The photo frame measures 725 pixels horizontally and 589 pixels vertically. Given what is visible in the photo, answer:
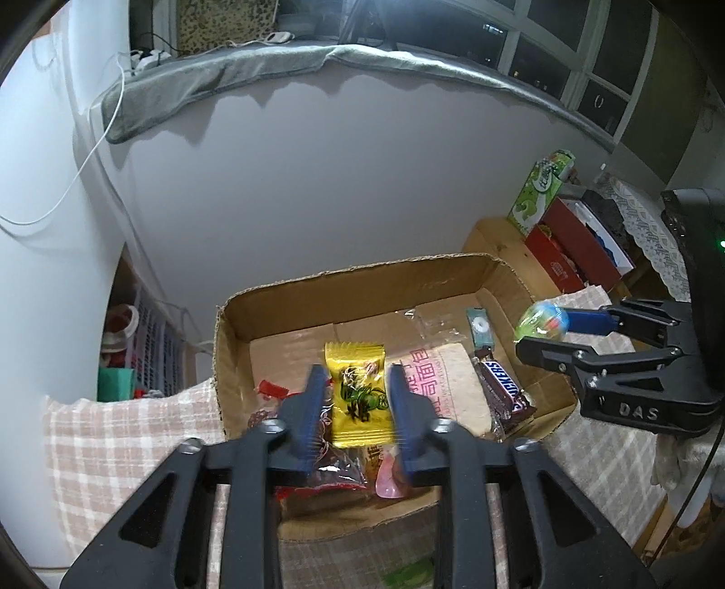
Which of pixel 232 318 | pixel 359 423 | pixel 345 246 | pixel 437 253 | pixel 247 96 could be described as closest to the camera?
pixel 359 423

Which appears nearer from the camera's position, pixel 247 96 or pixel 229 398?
pixel 229 398

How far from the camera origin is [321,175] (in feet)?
1.74

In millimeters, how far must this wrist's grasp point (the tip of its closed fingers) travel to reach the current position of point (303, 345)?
114

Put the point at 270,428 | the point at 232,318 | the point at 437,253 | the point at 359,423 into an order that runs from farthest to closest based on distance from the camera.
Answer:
1. the point at 437,253
2. the point at 232,318
3. the point at 359,423
4. the point at 270,428

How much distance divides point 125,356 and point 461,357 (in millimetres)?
633

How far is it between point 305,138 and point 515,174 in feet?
2.02

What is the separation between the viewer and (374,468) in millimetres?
154

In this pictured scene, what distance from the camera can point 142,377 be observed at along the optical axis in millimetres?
490

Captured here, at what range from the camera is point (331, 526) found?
12.5 centimetres

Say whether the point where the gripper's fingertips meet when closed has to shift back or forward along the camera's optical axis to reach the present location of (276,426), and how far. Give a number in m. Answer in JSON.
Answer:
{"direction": "back", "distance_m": 0.055}

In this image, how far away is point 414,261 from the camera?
0.23 meters

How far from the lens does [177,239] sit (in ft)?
1.72

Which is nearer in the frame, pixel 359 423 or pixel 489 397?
pixel 359 423

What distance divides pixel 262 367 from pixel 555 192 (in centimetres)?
86.1

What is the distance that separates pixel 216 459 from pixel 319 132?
529mm

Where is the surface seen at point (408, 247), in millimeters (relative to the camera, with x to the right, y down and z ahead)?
(151, -161, 815)

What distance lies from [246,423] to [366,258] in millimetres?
672

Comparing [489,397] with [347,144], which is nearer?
[489,397]

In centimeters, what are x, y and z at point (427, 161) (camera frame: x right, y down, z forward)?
(16.0, -32.3, 57.2)

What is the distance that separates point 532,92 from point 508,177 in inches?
11.11

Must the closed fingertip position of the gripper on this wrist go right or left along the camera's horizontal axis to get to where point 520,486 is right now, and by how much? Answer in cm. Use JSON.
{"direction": "right", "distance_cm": 4.0}

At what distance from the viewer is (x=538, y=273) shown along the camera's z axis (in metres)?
0.70

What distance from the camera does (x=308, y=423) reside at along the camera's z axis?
8.0 cm

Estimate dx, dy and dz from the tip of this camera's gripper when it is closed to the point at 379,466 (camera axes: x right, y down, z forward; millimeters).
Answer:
(14, 71, 25)

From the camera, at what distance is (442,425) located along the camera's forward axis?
0.248 feet

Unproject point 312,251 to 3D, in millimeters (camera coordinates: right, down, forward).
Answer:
(-115, -128, 708)
